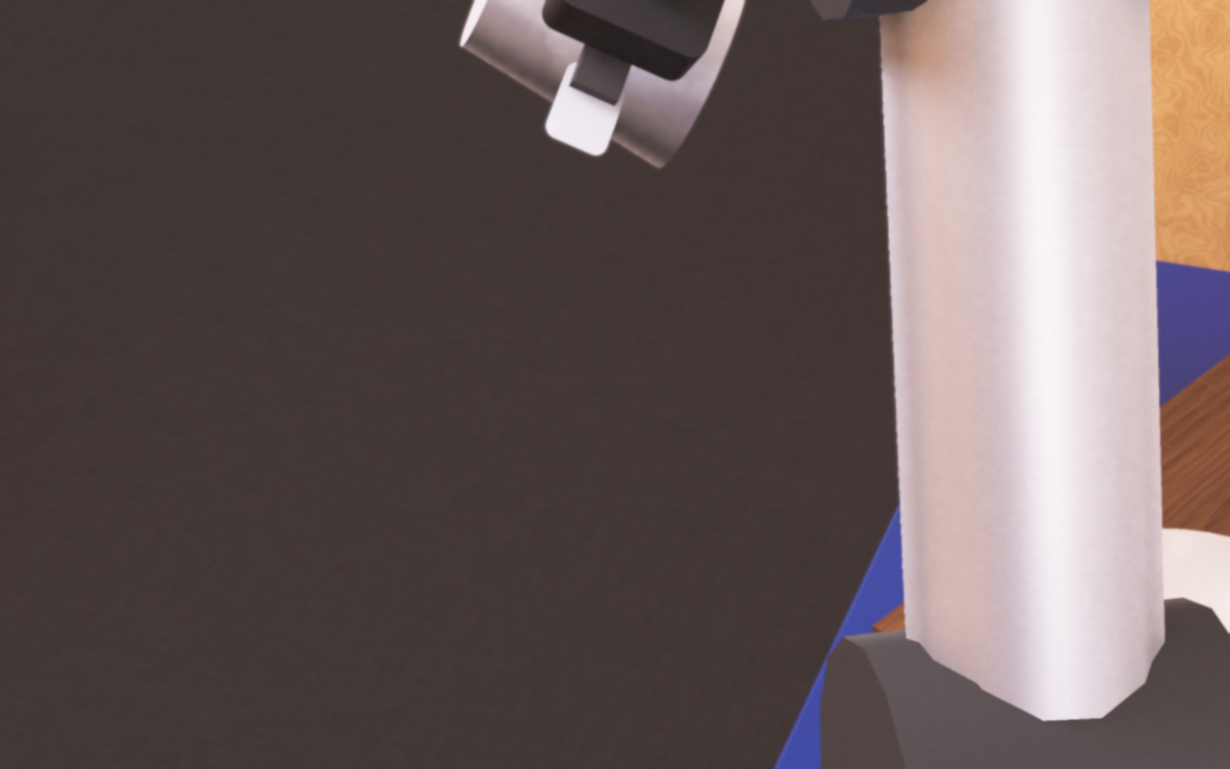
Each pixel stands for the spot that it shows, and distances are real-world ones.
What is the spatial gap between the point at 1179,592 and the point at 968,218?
482 mm

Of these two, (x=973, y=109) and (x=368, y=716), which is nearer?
(x=973, y=109)

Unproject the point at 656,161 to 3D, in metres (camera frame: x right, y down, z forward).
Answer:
(0.017, -0.089, 1.121)

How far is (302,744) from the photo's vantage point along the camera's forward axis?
2501 millimetres

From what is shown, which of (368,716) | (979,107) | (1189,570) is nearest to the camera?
(979,107)

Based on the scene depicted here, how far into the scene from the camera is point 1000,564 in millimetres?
639

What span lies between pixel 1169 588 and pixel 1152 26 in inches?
22.92

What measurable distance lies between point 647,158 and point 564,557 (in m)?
1.664

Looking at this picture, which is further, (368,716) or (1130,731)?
(368,716)

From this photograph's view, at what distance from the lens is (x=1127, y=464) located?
639 millimetres

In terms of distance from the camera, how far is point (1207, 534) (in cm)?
107.4

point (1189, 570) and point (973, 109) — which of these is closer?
point (973, 109)

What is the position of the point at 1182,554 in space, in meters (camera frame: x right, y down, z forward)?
(0.216, 0.065, 1.075)

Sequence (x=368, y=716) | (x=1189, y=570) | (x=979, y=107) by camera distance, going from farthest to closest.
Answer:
(x=368, y=716)
(x=1189, y=570)
(x=979, y=107)

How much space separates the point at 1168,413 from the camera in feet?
3.975

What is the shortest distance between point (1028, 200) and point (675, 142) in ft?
1.611

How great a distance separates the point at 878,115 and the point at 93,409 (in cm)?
118.7

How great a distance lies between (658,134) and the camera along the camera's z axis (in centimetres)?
110.4

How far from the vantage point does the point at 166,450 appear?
2.935 meters

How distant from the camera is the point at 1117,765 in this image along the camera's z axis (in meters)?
0.641

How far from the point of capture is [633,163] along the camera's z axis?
354.8 centimetres

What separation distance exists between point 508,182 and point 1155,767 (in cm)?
288.7

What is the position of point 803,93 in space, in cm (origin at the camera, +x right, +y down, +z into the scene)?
(25.0, -38.5, 374.1)
